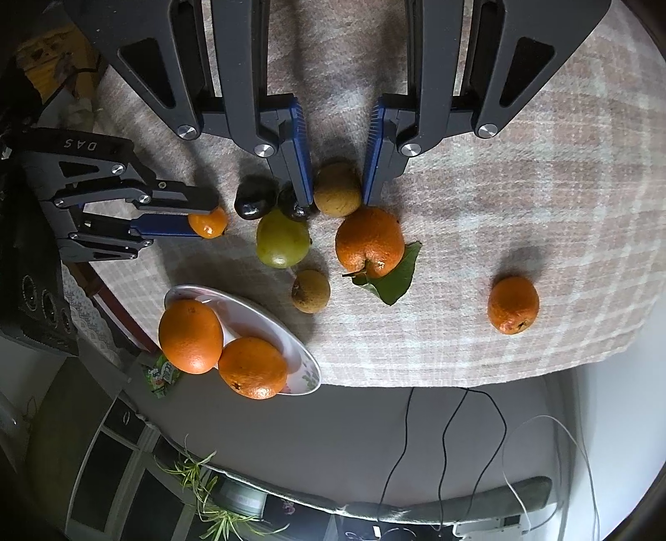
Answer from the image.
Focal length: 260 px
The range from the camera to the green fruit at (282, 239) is 14 centimeters.
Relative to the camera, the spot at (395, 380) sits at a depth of 26 centimeters.
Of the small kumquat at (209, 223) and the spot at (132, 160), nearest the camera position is the spot at (132, 160).
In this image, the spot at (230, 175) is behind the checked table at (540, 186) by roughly 4 centimeters.
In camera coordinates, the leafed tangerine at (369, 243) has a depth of 12 centimeters.
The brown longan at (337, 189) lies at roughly 12 centimeters from the camera.
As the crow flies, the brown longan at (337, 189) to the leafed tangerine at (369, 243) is 3 centimeters.
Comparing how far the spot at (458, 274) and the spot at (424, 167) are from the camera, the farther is the spot at (458, 274).
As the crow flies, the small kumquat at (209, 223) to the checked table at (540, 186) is 20 centimeters.
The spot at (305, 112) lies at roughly 11 centimeters from the camera.
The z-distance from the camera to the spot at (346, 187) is 12 centimeters.
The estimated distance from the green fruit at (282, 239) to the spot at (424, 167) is 9 centimeters.
